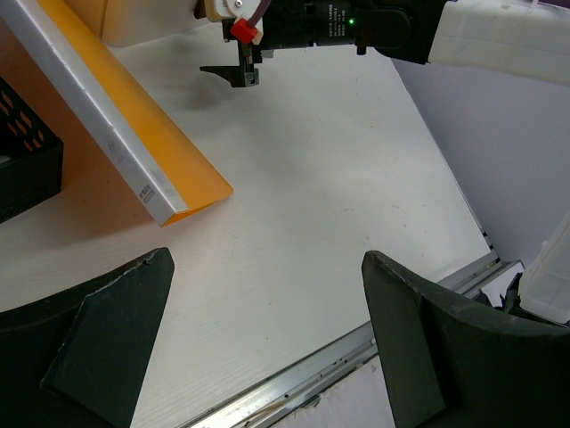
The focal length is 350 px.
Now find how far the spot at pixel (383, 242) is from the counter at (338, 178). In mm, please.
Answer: I get 120 mm.
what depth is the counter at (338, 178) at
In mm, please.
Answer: The counter at (338, 178) sits about 545 mm away.
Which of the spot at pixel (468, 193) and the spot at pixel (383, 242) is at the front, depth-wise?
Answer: The spot at pixel (383, 242) is in front.
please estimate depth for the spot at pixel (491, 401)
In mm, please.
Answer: Close to 61 mm.
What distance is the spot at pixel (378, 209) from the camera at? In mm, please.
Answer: Around 567 mm.
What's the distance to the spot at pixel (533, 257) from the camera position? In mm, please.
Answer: It's roughly 719 mm from the lens.
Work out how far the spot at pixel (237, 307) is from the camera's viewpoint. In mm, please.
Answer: That's 380 mm.
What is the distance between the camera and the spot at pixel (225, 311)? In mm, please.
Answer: Approximately 372 mm.
